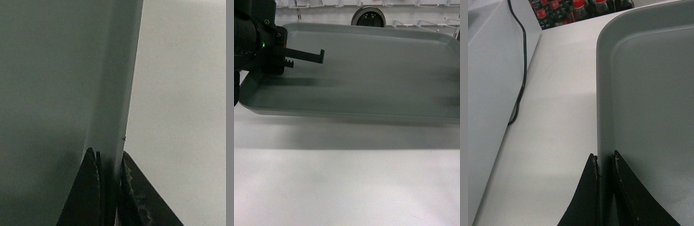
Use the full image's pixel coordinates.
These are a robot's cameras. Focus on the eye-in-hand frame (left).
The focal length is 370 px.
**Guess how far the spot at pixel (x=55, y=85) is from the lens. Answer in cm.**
About 11.7 cm from the camera.

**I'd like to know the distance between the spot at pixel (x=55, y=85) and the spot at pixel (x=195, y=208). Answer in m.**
The distance is about 0.106 m.

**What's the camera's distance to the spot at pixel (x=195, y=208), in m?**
Somewhere near 0.188 m.

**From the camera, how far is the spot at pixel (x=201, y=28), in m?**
0.223 m or so.

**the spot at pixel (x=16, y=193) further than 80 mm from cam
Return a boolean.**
true

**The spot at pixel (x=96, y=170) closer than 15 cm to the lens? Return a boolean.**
true

